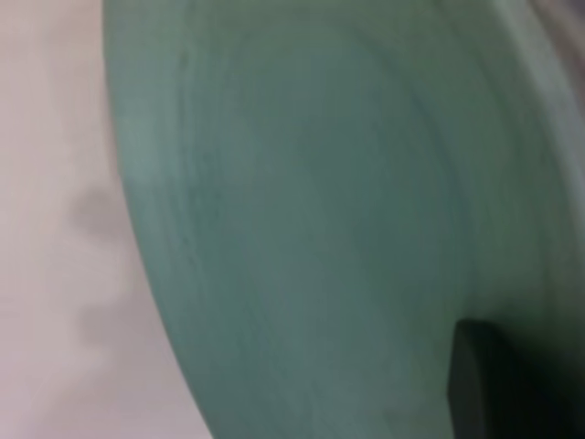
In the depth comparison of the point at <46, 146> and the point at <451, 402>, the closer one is the point at <451, 402>.
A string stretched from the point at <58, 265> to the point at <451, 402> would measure 283 mm.
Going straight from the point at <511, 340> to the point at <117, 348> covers 292 mm.
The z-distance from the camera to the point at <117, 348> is 360 mm.
